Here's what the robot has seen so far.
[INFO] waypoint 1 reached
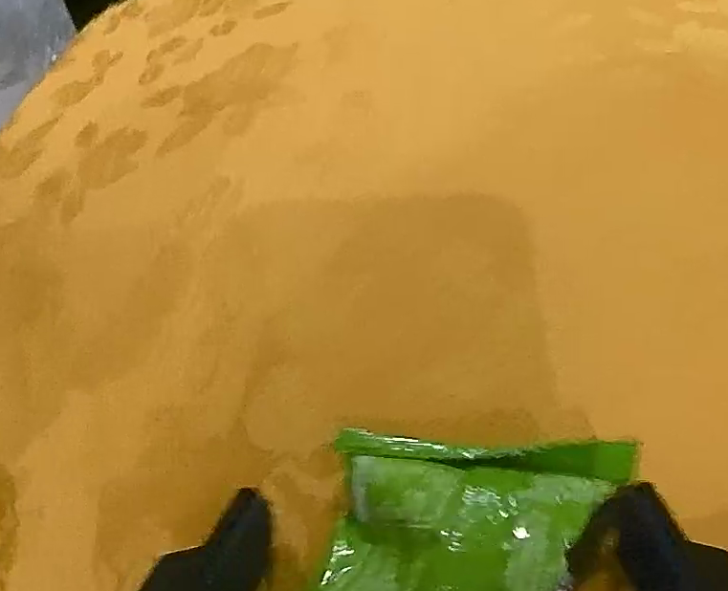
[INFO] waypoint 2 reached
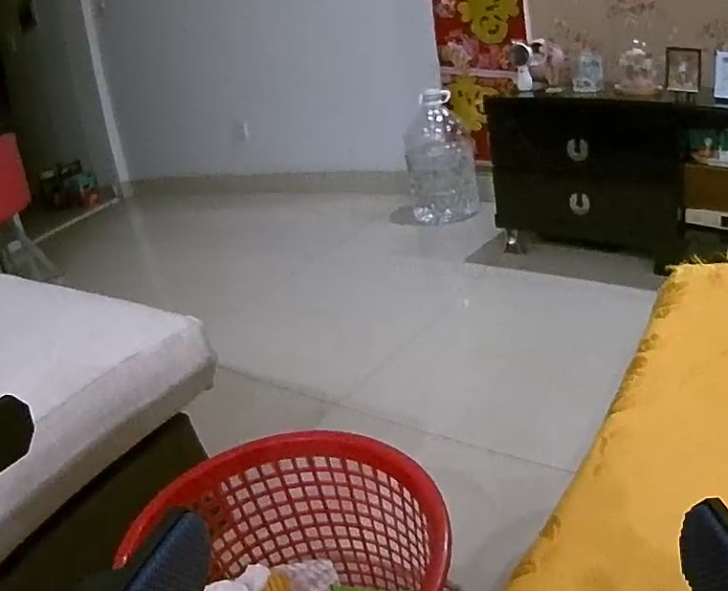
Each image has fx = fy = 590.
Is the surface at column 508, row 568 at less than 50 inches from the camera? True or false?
True
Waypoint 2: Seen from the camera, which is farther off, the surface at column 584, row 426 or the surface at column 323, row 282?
Depth comparison of the surface at column 584, row 426 and the surface at column 323, row 282: the farther is the surface at column 323, row 282.
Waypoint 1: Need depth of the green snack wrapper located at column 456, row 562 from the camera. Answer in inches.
From where the picture was taken, the green snack wrapper located at column 456, row 562 is about 3.6 inches away.
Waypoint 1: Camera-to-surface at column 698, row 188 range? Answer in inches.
From the lens, the surface at column 698, row 188 is about 6.5 inches away.
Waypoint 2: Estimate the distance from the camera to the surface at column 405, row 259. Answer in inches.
From the lens, the surface at column 405, row 259 is about 66.8 inches away.
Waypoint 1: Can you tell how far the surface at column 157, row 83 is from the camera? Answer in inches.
The surface at column 157, row 83 appears at a camera distance of 10.9 inches.
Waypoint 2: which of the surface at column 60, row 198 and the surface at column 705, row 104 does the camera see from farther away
From the camera's viewpoint, the farther of the surface at column 60, row 198 and the surface at column 705, row 104 is the surface at column 60, row 198.
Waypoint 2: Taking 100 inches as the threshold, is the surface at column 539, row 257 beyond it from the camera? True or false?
False
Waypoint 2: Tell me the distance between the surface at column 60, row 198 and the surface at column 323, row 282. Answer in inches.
In the real scene, the surface at column 60, row 198 and the surface at column 323, row 282 are separated by 125.1 inches, point to point.
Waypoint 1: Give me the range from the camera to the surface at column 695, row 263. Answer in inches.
The camera depth at the surface at column 695, row 263 is 5.7 inches.
